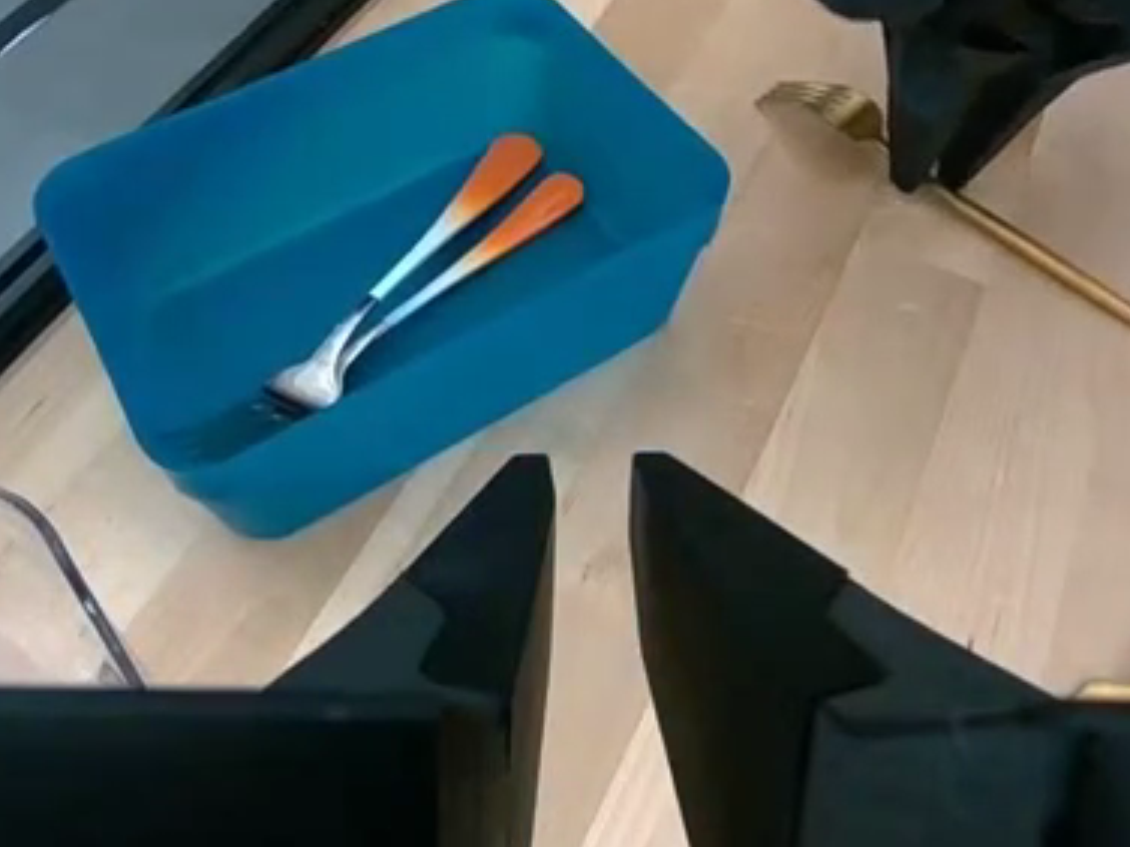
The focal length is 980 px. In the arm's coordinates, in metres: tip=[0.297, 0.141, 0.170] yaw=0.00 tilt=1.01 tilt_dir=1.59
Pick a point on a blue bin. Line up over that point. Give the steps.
Blue bin: pixel (383, 265)
Spot straight below the gripper: (555, 818)
Gap right in the picture ≈ -0.057 m
Gap up in the picture ≈ 0.184 m
Picture right, in the arm's axes = (cos(yaw), sin(yaw)) = (cos(0.00), sin(0.00)) = (1.000, 0.000)
Picture up, in the arm's axes = (-sin(yaw), cos(yaw)) = (0.000, 1.000)
Move = gap right × picture right + gap up × picture up = -0.057 × (1.000, 0.000) + 0.184 × (0.000, 1.000) = (-0.057, 0.184) m
Goal = tip + move = (0.297, 0.141) + (-0.057, 0.184) = (0.240, 0.325) m
Distance to move = √((-0.057)² + 0.184²) = 0.193 m
Lined up already (within 0.02 m)? 0.193 ≥ 0.02, so no
